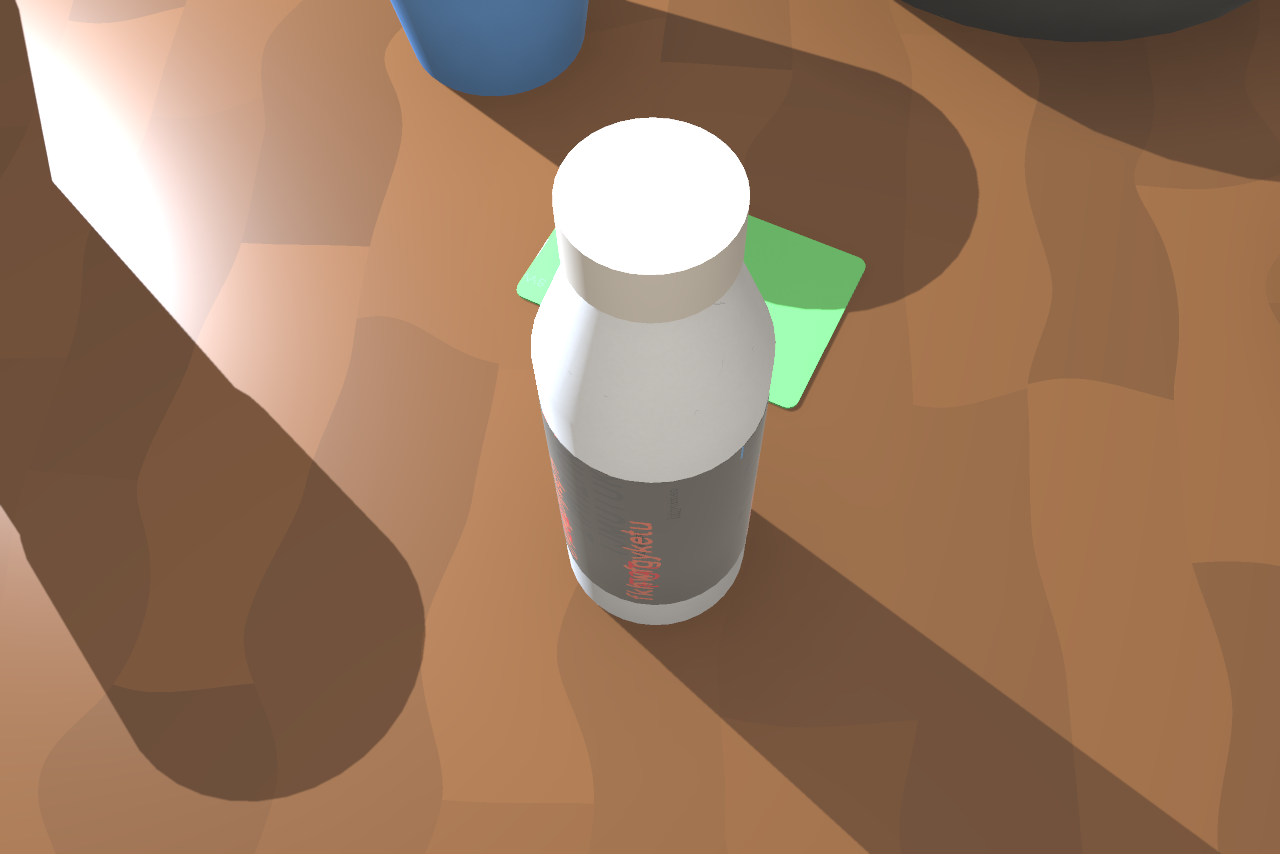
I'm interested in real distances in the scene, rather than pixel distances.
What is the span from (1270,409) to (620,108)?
0.668ft

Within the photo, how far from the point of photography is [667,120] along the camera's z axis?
0.618 ft

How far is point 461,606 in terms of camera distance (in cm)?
29.6

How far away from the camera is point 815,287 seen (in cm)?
33.8

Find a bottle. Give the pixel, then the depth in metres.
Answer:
(653,367), 0.196 metres

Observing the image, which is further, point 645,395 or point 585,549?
point 585,549

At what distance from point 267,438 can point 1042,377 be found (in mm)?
208

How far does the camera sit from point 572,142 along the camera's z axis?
36.5 cm

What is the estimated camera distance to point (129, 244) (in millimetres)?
350

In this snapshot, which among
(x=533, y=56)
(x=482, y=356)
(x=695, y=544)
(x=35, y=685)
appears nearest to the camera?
(x=695, y=544)

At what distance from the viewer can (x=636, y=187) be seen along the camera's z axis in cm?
18.2

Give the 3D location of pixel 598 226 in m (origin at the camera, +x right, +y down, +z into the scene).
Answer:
(-0.006, -0.030, 0.179)

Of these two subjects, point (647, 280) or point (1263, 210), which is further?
point (1263, 210)

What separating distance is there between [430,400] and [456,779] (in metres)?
0.101

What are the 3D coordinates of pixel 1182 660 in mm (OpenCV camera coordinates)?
(130, 56, 287)

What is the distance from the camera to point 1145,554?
30.0cm

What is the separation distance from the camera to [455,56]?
35.7 centimetres

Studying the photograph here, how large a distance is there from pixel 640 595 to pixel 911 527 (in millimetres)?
76
